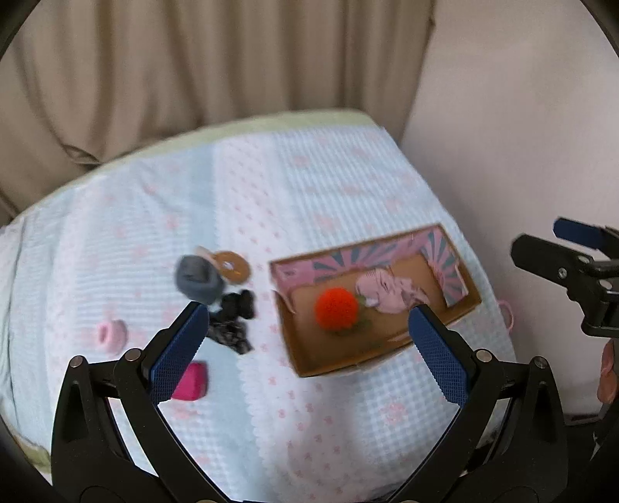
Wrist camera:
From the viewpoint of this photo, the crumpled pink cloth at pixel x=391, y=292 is 38.8 centimeters away.
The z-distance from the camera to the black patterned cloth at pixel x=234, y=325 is 35.4 centimeters.
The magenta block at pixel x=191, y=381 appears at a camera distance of 28.9 centimeters.
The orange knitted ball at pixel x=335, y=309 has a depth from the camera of 34.0 centimeters.
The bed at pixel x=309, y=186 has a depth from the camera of 52.7 centimeters.
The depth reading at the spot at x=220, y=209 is 48.0 centimeters.
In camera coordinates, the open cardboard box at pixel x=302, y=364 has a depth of 30.3 centimeters.
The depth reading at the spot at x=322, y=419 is 29.0 centimeters.
